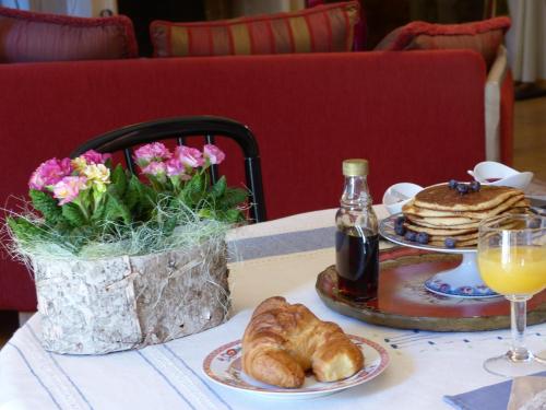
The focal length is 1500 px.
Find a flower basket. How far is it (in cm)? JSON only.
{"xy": [127, 247], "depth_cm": 178.4}
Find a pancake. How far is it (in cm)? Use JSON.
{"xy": [466, 213], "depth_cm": 191.1}
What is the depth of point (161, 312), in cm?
182.4
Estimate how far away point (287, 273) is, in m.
2.13
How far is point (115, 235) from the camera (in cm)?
179.2
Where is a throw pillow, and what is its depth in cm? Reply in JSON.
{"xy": [449, 37], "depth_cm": 405.7}
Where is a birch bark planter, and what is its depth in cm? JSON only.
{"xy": [131, 299], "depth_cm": 179.1}
